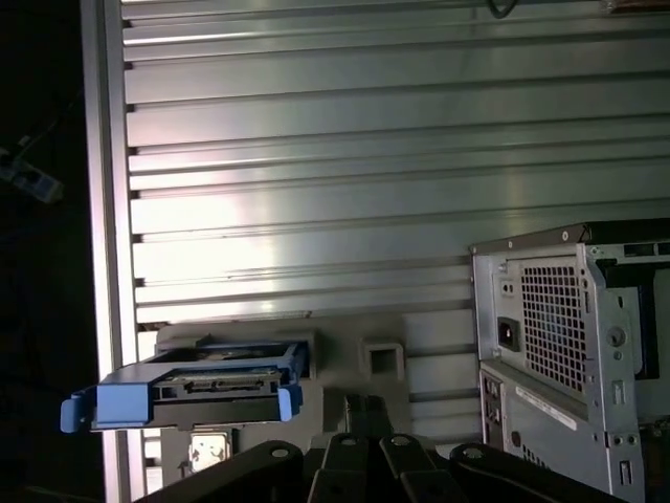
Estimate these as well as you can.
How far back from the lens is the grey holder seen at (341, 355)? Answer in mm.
362 millimetres

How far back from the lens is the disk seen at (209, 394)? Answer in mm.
212 millimetres

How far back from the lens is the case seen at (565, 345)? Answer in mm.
248 millimetres

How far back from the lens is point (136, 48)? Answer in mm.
373 millimetres

